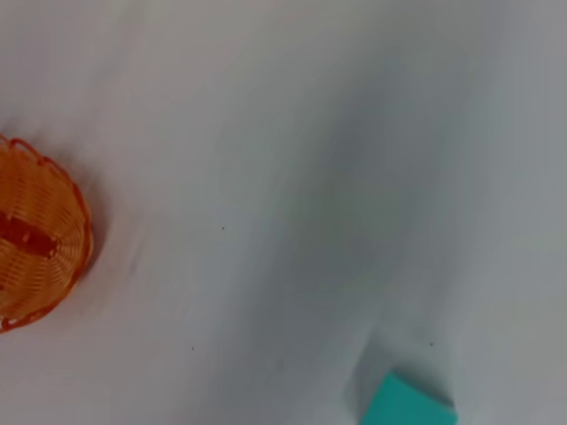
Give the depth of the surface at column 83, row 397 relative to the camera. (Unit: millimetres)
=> around 358 millimetres
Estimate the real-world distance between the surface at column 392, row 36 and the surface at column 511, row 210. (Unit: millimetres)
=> around 127 millimetres
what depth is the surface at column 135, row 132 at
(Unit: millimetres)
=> around 365 millimetres
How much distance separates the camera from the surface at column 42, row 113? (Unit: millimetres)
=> around 379 millimetres
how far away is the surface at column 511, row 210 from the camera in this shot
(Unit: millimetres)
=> around 324 millimetres
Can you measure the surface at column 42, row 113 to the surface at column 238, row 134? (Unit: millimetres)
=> around 139 millimetres
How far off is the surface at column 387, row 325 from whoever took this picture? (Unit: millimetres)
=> around 329 millimetres
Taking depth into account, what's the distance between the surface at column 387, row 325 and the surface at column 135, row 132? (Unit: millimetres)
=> around 203 millimetres
